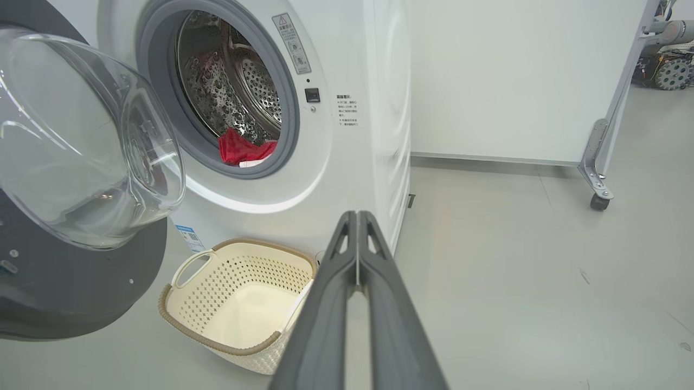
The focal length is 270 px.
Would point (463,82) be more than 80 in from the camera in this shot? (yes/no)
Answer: No.
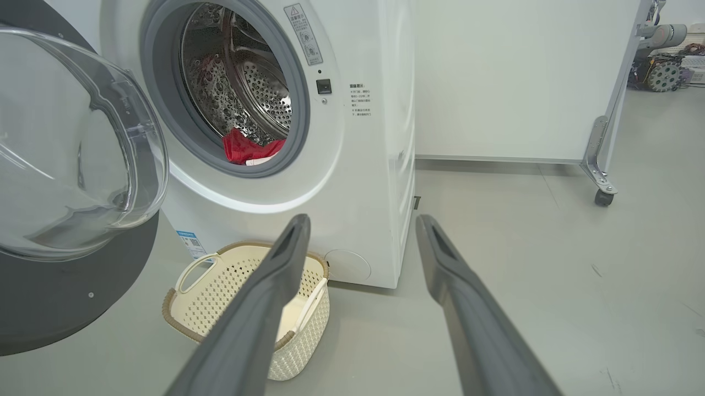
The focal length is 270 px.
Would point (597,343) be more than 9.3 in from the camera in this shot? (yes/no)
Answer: Yes.
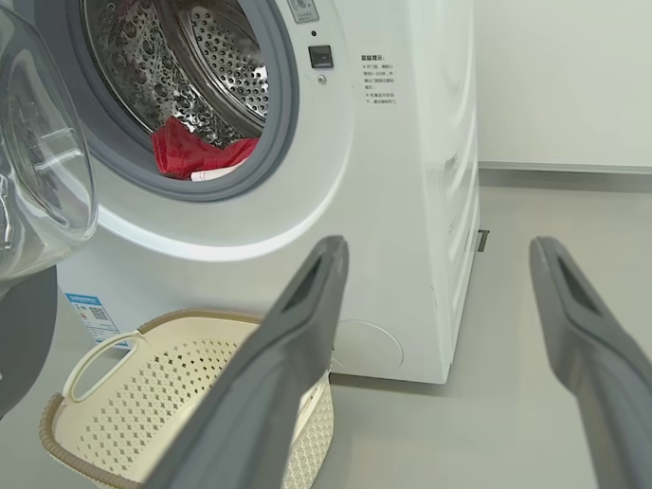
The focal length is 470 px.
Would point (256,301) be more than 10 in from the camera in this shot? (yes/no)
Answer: Yes.
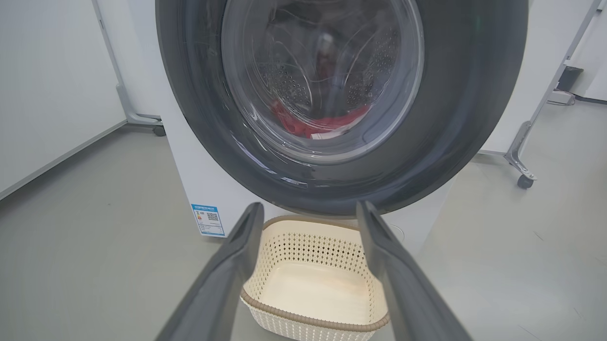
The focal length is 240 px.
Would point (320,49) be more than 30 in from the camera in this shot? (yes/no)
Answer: No.
